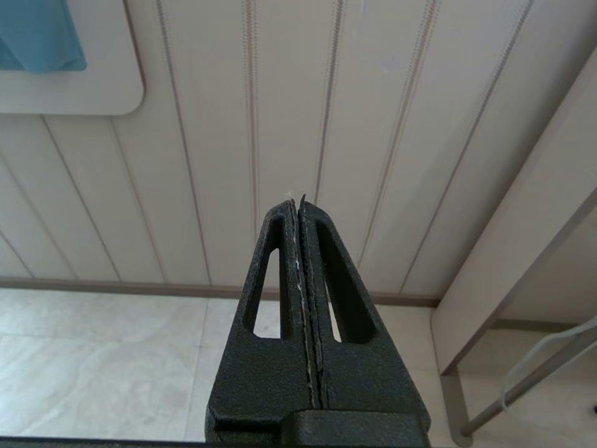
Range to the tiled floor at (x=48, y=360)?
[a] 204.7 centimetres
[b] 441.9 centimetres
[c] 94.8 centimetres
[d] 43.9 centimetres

c

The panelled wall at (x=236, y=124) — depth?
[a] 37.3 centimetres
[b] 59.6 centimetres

b

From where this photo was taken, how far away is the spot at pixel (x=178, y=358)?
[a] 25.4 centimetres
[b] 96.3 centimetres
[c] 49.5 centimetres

b

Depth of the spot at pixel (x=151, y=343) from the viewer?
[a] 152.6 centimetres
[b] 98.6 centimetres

b

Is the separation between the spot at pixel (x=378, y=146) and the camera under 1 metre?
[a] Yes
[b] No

a

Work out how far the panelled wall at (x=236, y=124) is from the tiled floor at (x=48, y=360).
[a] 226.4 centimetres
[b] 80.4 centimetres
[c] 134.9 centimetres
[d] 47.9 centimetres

b

